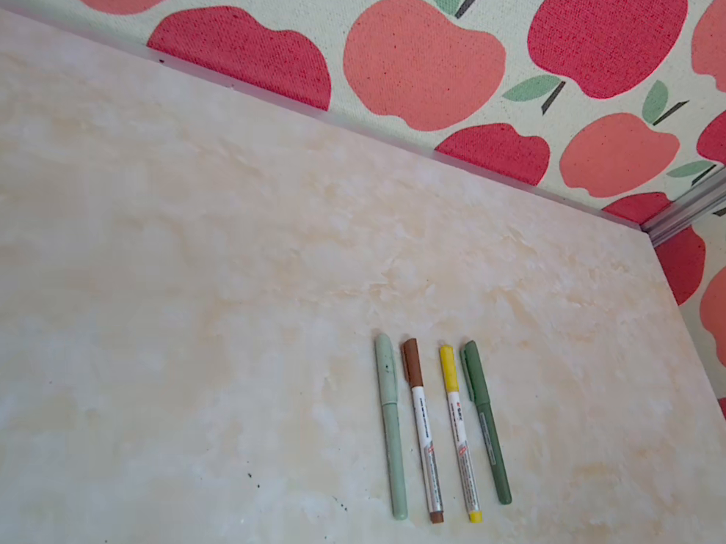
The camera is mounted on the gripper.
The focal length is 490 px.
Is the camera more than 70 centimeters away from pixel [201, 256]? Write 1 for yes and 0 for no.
0

